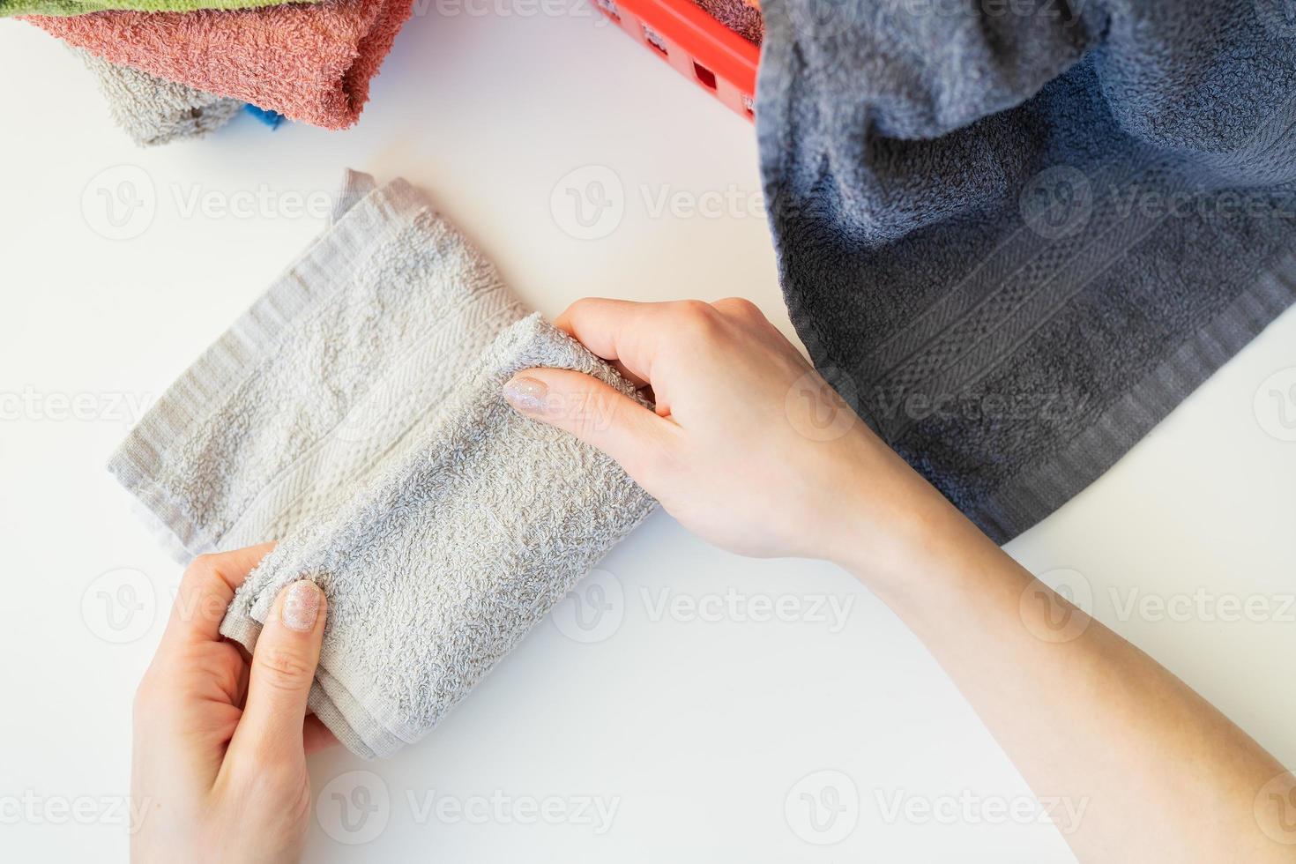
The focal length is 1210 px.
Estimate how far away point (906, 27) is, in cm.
33.2
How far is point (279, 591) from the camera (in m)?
0.428
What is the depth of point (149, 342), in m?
0.503
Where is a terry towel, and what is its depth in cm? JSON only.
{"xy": [383, 464], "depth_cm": 44.3}
